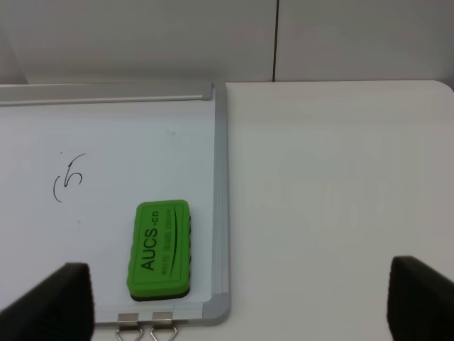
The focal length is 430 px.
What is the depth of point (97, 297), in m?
0.42
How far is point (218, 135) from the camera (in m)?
0.58
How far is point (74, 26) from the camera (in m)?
0.63
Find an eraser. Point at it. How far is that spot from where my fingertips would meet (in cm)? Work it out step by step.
Where the fingertips would meet: pixel (237, 279), depth ≈ 12.0 cm
Eraser: pixel (159, 249), depth ≈ 42.4 cm
Forward = object depth − fingertip depth = 42.4 − 12.0 = 30.4 cm
Right of the fingertips ≈ -7.0 cm
Down from the fingertips ≈ 4.6 cm
Straight-line distance = √(forward² + right² + down²) = √(30.4² + (-7.0)² + 4.6²) = 31.5 cm
